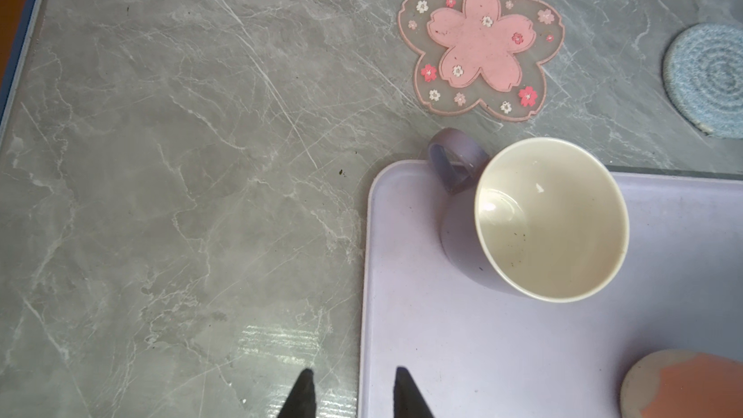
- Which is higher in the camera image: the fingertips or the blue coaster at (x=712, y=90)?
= the blue coaster at (x=712, y=90)
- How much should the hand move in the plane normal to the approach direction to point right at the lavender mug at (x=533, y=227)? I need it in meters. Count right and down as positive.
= (+0.145, +0.029)
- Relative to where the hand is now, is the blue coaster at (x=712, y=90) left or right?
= right
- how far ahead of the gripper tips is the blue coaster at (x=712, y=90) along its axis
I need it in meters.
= 0.222
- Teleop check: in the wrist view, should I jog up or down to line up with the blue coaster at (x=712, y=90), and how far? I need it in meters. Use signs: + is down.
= -0.060
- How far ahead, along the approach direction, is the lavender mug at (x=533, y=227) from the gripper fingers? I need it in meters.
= 0.147
